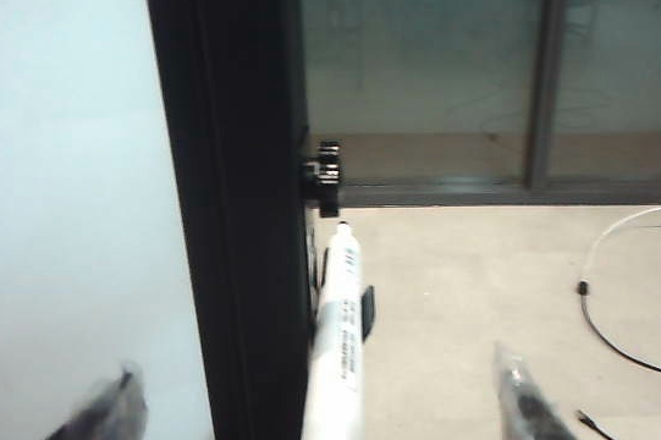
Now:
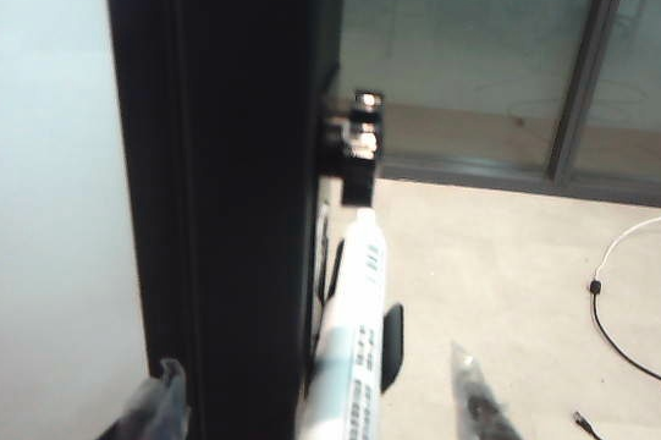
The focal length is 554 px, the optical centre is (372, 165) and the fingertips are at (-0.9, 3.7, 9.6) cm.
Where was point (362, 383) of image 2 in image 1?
[348, 332]
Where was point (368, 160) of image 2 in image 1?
[334, 185]
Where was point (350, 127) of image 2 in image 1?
[319, 167]
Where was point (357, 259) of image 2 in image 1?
[338, 259]
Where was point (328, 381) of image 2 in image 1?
[325, 333]
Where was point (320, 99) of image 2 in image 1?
[298, 151]
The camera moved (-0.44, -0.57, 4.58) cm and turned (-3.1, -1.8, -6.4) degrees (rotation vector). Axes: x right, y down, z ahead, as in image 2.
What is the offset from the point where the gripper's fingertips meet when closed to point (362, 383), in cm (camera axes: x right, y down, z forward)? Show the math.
In image 1: (348, 332)
Lens distortion: small
Corrected for the turn = (348, 332) rotated by (3.1, 1.8, 6.4) degrees = (349, 297)
Parallax in y = 297 - 383 = -86 px
Pixels from centre = 297 - 165 = 132 px
Depth = (focal length * move down - pixels from centre * move ahead) / parallax = (554 * (-0.57) - 132 * 4.58) / (-86) = (-315.78 - 604.56) / (-86) = -920.34 / (-86) = 10.7 cm
Right of the camera = (x - centre x) * depth / focal length = (362 - 372) * 10.7 / 554 = -0.2 cm
Down from the camera = (y - centre y) * depth / focal length = (383 - 165) * 10.7 / 554 = 4.2 cm
From the fingertips = (right, down, depth) - fingertips = (-0.2, 4.2, 10.7) - (-0.9, 3.7, 9.6) = (0.7, 0.5, 1.1) cm
Would the fingertips close on that exact spot? maybe
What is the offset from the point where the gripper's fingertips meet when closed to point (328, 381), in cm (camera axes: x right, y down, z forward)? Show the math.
In image 1: (325, 333)
Lens distortion: small
Corrected for the turn = (325, 333) rotated by (3.1, 1.8, 6.4) degrees = (327, 295)
Parallax in y = 295 - 381 = -86 px
Pixels from centre = 295 - 165 = 130 px
Depth = (focal length * move down - pixels from centre * move ahead) / parallax = (554 * (-0.57) - 130 * 4.58) / (-86) = (-315.78 - 595.4) / (-86) = -911.18 / (-86) = 10.6 cm
Right of the camera = (x - centre x) * depth / focal length = (328 - 372) * 10.6 / 554 = -0.8 cm
Down from the camera = (y - centre y) * depth / focal length = (381 - 165) * 10.6 / 554 = 4.1 cm
From the fingertips = (right, down, depth) - fingertips = (-0.8, 4.1, 10.6) - (-0.9, 3.7, 9.6) = (0.1, 0.4, 1.0) cm
Would the fingertips close on that exact spot? maybe
